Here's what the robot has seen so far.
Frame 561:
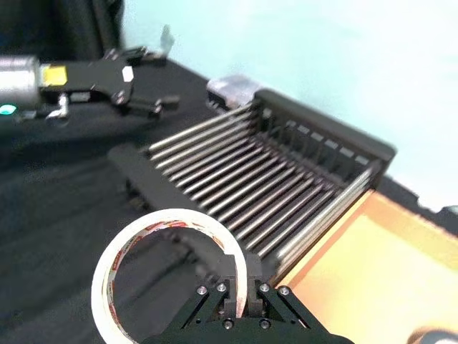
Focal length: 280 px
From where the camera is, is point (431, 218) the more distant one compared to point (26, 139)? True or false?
false

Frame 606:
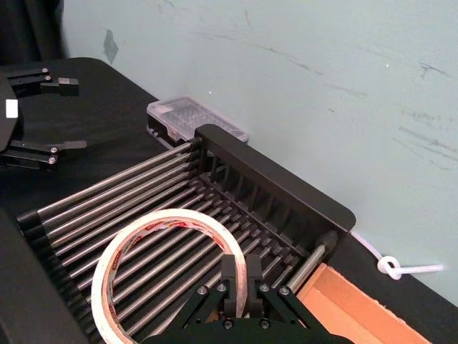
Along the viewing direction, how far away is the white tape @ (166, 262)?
294 millimeters from the camera.

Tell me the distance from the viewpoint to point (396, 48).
Close to 266 millimeters.

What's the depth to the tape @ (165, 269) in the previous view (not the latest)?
Close to 297 millimeters.

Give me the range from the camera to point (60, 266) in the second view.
I'd say 275 millimeters.

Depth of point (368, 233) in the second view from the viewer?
369 millimeters from the camera.

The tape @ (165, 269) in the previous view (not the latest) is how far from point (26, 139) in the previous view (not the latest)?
Somewhere around 351 millimeters.

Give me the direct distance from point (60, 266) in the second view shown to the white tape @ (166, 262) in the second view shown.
About 102 millimeters.

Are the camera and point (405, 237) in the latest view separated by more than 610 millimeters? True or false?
false

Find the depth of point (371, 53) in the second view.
Its depth is about 284 millimeters.

